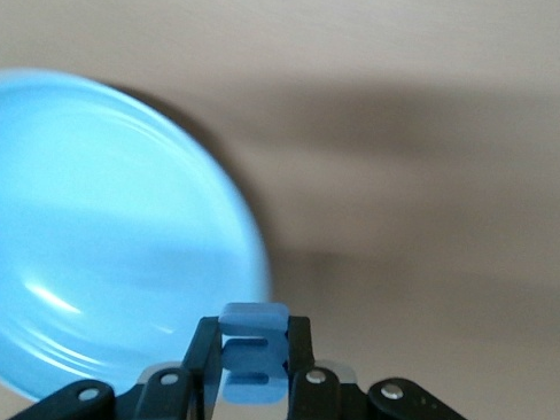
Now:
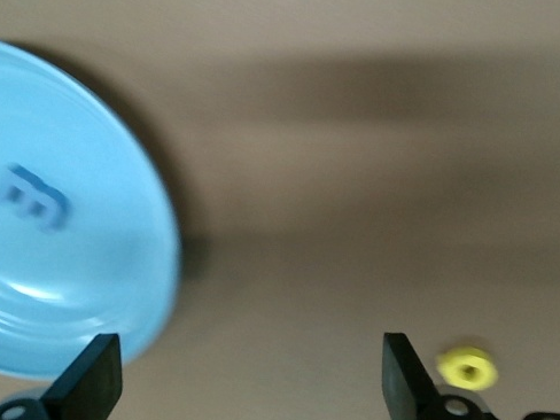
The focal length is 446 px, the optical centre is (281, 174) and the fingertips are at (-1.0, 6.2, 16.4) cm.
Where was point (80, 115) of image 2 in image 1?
[151, 145]
